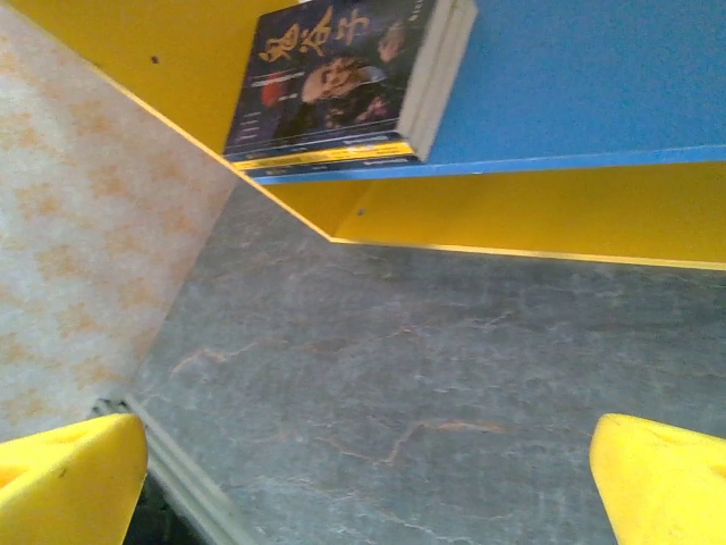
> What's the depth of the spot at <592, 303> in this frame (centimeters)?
34.8 centimeters
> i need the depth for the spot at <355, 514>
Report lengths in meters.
0.390 meters
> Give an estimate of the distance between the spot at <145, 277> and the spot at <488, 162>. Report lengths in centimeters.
66.5 centimeters
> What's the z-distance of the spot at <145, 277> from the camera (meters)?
0.756 meters
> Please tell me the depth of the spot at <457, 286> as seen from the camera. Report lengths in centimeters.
42.5 centimeters
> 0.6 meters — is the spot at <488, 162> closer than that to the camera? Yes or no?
yes
